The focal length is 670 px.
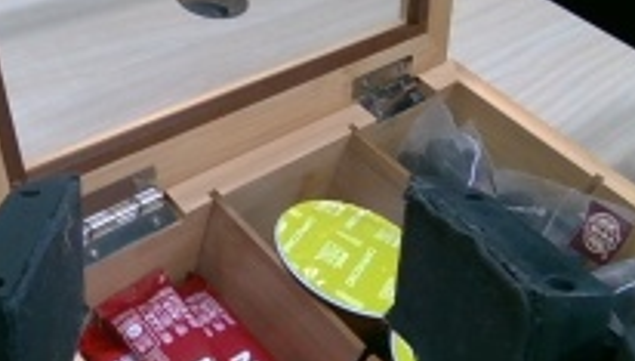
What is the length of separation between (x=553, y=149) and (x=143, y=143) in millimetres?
169

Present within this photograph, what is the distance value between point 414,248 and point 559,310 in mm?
27

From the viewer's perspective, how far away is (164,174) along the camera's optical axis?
214 millimetres

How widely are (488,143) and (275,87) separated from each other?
0.108 metres

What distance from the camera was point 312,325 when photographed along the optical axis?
0.204 metres

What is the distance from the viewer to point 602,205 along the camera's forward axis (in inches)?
10.67

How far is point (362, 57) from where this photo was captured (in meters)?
0.275

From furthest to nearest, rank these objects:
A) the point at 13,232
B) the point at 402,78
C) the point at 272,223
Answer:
the point at 402,78, the point at 272,223, the point at 13,232

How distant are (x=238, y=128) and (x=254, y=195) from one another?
0.024m

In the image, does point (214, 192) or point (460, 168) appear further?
point (460, 168)

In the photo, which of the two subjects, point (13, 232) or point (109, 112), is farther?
point (109, 112)

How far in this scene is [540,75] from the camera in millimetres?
481

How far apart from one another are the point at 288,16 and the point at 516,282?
0.187 metres

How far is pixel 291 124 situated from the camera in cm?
25.2

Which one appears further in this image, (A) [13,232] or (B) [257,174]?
(B) [257,174]

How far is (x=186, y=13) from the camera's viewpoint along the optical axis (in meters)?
0.215

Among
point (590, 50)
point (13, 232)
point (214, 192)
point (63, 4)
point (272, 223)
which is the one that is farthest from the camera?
point (590, 50)

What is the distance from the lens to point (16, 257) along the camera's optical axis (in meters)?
0.074

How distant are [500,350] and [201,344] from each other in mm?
136

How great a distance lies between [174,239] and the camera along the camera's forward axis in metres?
0.215

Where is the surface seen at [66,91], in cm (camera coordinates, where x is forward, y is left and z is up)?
(18.7, 7.4, 2.7)

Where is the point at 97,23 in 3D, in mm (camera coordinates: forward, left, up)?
(191, 65, 47)

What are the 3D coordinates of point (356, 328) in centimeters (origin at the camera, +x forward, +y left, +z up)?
(20.2, -1.0, -4.4)
